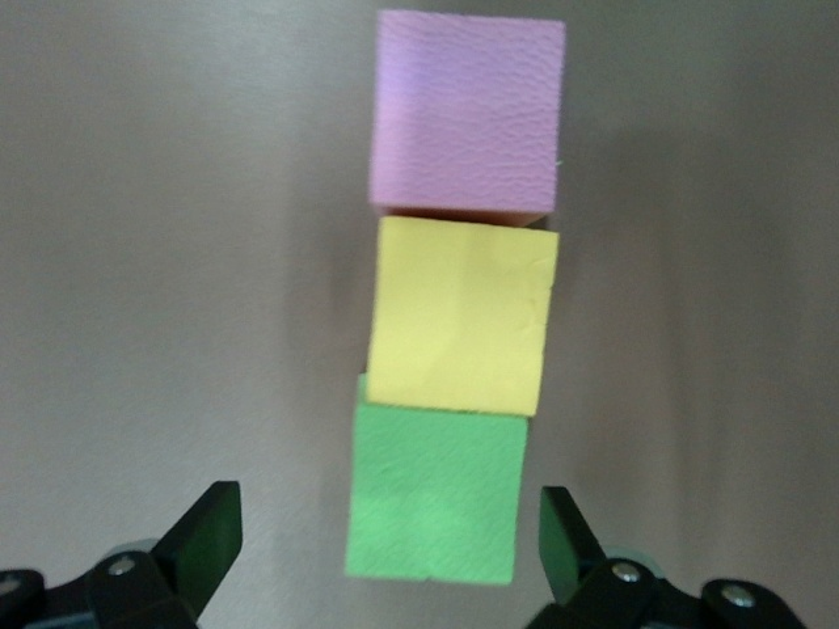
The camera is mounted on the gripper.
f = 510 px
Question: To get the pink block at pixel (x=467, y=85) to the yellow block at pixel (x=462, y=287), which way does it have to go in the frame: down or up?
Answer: Down

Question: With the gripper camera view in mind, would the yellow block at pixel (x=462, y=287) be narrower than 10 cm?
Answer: Yep

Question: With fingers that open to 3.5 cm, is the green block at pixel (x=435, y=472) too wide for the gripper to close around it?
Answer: Yep

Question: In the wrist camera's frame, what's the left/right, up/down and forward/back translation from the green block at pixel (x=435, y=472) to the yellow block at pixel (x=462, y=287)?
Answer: Right: 0.9 cm, up: 6.3 cm, back: 0.5 cm

